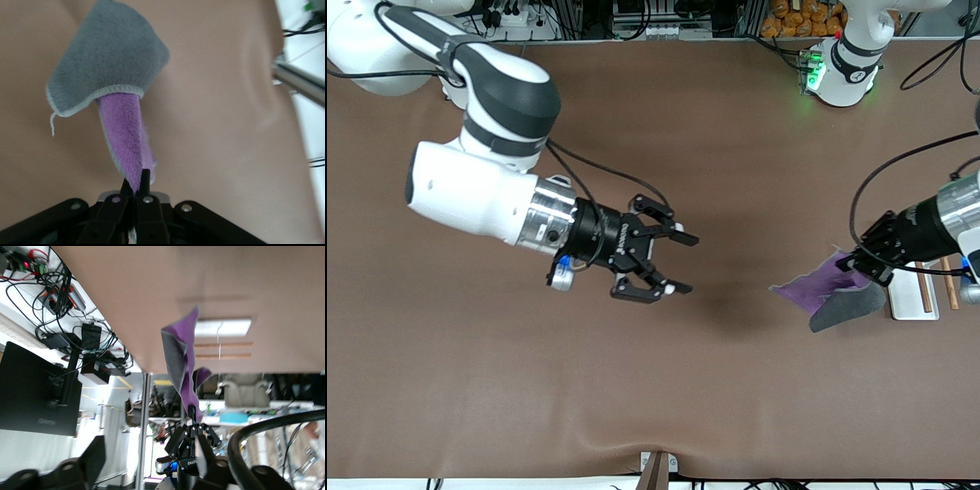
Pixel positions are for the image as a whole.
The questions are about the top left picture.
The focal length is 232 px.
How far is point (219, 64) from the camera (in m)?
0.568
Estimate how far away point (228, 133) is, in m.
0.686
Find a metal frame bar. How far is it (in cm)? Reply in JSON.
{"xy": [309, 87], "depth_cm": 49.8}
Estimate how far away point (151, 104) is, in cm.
58.0
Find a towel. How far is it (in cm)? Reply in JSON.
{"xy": [109, 58], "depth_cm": 14.5}
